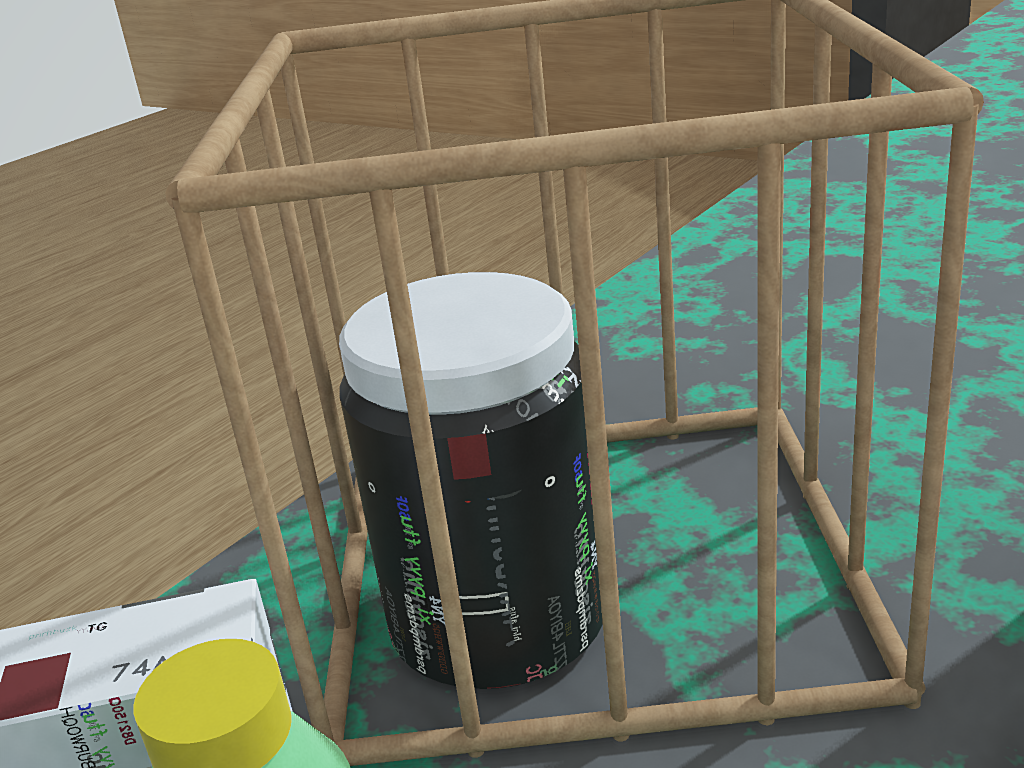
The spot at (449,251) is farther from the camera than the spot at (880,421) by 2.684 metres.
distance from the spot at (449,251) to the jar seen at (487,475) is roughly 2.889 metres
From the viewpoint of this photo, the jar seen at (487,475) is 0.333 metres away.
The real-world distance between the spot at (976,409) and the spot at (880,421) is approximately 0.044 metres.
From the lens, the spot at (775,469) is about 0.309 metres away.
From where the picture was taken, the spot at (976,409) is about 0.504 metres away.
